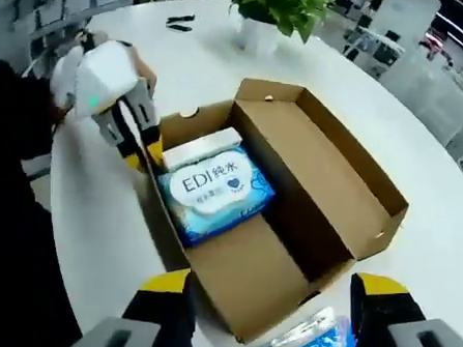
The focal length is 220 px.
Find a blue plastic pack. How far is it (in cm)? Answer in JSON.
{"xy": [212, 194], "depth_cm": 25.8}
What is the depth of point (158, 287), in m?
0.08
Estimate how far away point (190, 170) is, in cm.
26.8
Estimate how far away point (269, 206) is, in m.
0.32
